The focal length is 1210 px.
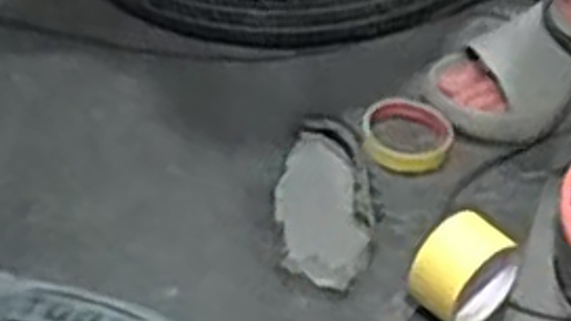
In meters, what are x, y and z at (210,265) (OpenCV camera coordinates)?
(-0.062, 0.087, 1.018)

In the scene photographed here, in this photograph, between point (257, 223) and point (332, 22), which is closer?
point (257, 223)

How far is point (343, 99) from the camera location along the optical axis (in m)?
1.25

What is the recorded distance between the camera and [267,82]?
1.22 metres

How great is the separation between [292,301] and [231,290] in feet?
0.17

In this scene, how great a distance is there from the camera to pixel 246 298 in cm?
99.4

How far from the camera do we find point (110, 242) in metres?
1.03

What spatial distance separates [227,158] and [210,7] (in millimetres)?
170

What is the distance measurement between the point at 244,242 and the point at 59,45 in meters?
0.35

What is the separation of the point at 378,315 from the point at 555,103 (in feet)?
0.94

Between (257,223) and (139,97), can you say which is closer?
(257,223)

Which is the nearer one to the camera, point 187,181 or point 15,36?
point 187,181

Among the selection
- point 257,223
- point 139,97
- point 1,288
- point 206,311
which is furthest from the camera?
point 139,97

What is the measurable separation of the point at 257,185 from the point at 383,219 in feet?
0.41

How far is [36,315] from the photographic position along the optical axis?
805mm

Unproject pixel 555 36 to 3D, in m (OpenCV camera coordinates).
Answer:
(0.257, -0.118, 1.136)

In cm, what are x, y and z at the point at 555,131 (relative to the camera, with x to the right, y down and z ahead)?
(25.8, -2.8, 114.1)

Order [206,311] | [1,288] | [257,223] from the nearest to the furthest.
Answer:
[1,288]
[206,311]
[257,223]

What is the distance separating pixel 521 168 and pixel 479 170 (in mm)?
41

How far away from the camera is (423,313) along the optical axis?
101.0 cm

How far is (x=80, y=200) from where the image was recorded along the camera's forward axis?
109.2 centimetres

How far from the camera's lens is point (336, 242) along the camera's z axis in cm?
107.1

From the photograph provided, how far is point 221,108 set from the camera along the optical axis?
46.97 inches
